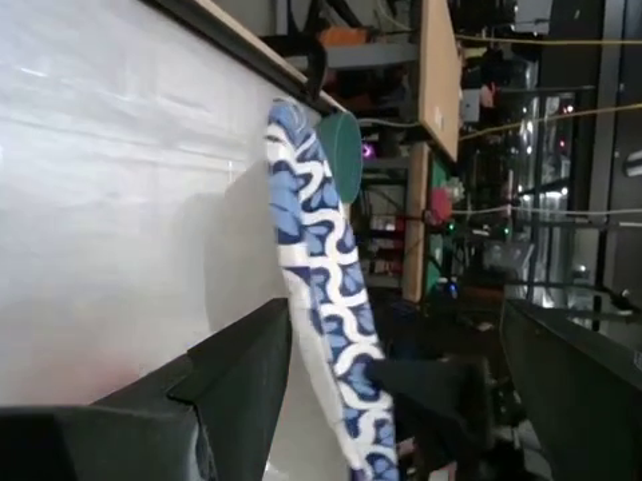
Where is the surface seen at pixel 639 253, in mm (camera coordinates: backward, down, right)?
(-4491, 139, 3540)

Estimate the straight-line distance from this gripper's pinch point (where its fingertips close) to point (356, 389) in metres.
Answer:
0.162

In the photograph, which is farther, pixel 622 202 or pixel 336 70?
pixel 622 202

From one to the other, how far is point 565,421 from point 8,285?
334 millimetres

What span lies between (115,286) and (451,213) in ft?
7.822

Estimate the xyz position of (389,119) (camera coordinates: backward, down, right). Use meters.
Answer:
(-2.624, -0.737, 0.424)

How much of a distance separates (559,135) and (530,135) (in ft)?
1.031

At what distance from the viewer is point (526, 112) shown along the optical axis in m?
4.649

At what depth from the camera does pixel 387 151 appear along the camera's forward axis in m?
2.569

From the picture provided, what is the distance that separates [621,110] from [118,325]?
5543mm

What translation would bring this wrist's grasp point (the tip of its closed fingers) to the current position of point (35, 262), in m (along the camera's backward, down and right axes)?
(-0.207, -0.005, -0.216)

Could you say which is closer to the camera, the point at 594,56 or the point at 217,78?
the point at 217,78

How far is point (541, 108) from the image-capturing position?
4611 millimetres

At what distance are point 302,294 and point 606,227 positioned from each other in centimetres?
535.9

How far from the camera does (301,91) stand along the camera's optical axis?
2.327 feet

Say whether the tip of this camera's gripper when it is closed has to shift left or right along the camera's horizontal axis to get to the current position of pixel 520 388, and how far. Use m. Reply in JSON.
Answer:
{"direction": "right", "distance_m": 0.025}

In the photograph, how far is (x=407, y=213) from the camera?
2.187 metres

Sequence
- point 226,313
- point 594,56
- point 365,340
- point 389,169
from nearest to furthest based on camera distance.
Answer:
point 365,340 < point 226,313 < point 389,169 < point 594,56

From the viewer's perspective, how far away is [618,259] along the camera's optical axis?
4551 mm

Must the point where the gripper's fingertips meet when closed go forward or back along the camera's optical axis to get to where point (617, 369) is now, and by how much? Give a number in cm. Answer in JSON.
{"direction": "back", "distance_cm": 4.4}

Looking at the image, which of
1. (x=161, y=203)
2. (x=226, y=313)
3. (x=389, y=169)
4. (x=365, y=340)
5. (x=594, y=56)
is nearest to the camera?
(x=365, y=340)

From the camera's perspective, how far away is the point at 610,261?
180.18 inches

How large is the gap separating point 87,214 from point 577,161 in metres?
5.273

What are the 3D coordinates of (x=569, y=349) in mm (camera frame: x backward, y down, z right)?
(-74, 20, 45)

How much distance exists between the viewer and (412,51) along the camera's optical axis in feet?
7.127

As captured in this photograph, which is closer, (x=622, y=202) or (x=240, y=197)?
(x=240, y=197)

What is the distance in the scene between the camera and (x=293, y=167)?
22.6 cm
